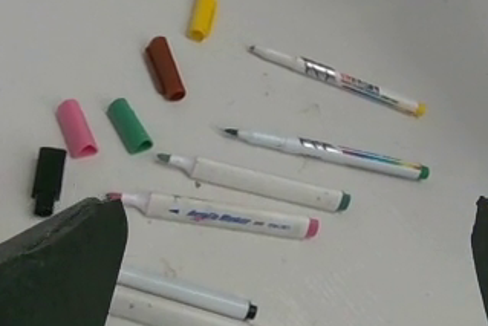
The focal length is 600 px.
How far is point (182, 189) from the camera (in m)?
0.318
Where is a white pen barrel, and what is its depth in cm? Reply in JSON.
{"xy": [221, 173], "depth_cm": 32.5}
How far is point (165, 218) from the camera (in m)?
0.301
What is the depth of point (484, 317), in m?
0.347
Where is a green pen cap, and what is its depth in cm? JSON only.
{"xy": [135, 138], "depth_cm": 31.5}
